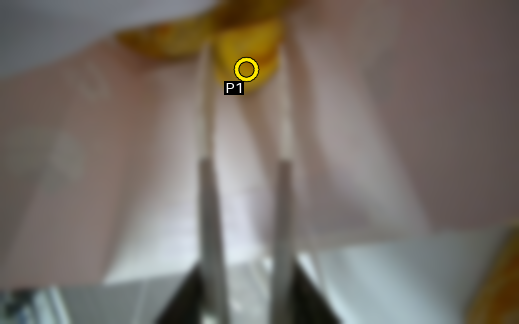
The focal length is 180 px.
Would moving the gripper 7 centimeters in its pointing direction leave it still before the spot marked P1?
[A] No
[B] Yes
B
